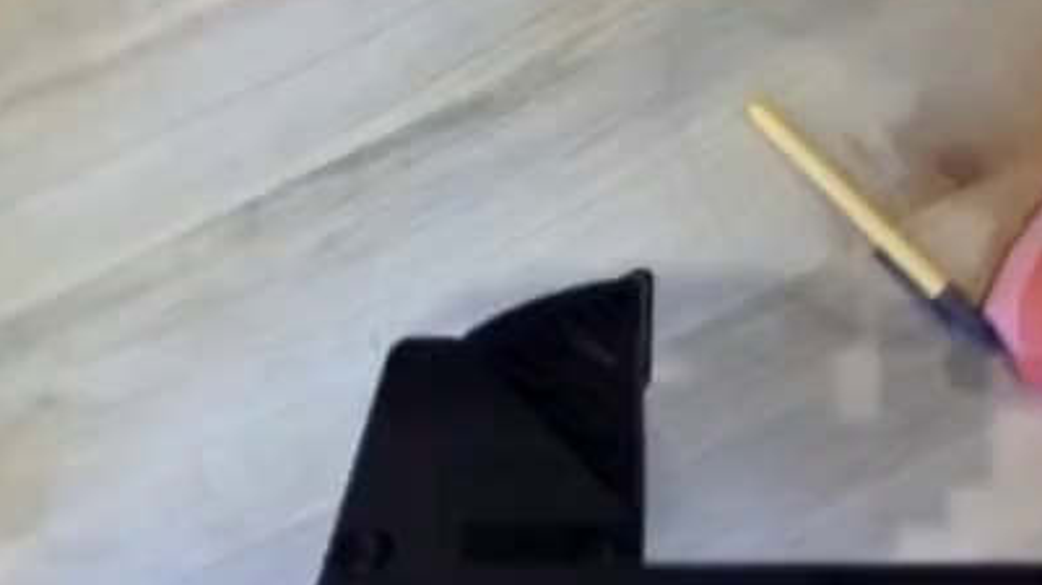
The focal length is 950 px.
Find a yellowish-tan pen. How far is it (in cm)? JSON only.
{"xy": [952, 305], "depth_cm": 39.6}
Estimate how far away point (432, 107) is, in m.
0.43
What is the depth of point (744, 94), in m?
0.42
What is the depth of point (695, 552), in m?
0.39
